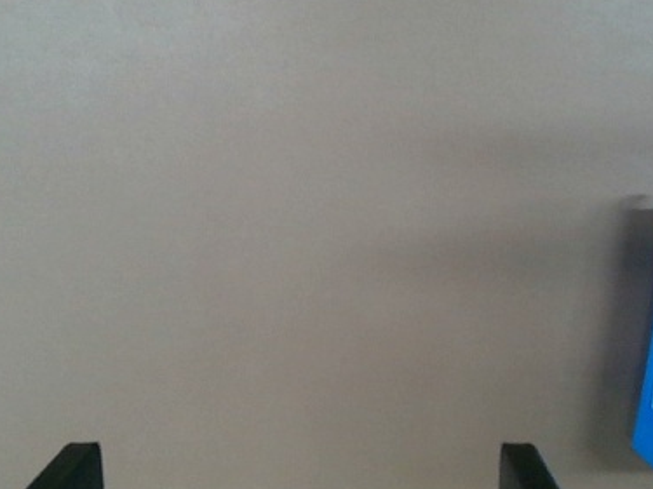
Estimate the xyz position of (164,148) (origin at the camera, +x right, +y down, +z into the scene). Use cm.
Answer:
(-14.2, -8.4, 59.6)

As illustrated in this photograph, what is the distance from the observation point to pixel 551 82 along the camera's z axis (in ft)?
1.886

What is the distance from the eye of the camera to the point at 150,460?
676mm

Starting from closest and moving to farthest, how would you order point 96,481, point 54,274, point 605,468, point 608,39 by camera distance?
point 96,481, point 608,39, point 54,274, point 605,468

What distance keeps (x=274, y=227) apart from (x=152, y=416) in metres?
0.227

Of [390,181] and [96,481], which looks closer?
[96,481]

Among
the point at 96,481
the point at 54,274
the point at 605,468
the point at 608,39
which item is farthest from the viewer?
the point at 605,468

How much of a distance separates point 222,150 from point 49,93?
15.6 centimetres

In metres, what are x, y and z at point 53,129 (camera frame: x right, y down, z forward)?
(-0.239, -0.101, 0.594)

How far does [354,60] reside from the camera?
573mm

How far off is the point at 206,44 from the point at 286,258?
200mm

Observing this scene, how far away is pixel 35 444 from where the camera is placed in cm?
67.5

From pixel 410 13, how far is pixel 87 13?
27.1 centimetres

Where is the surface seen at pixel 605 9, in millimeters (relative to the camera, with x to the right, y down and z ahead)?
(235, -199, 558)

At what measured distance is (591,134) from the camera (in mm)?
586

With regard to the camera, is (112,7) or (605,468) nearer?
(112,7)

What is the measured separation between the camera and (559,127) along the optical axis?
584 mm

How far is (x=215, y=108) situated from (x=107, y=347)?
249 millimetres

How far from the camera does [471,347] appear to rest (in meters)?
0.639

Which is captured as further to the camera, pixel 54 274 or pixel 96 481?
pixel 54 274

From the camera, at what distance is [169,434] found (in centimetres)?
66.9

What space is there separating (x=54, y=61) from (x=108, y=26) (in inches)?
2.22

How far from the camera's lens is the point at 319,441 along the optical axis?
667 mm
